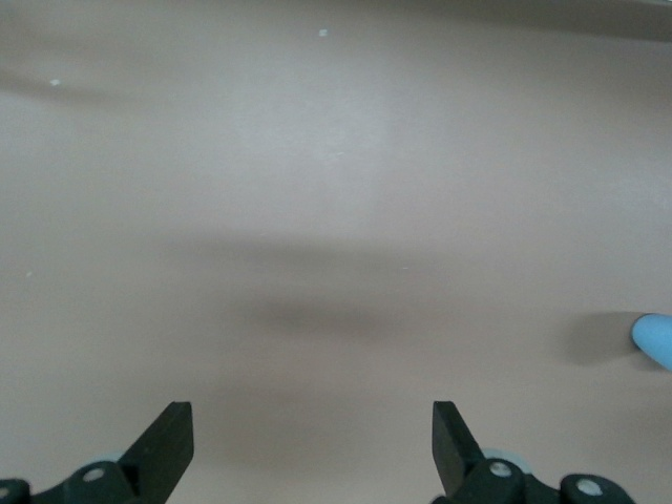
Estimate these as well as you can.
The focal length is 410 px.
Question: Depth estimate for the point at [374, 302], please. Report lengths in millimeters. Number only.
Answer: 567

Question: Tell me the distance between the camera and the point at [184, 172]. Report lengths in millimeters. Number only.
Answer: 518

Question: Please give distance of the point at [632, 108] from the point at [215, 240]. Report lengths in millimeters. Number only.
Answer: 573

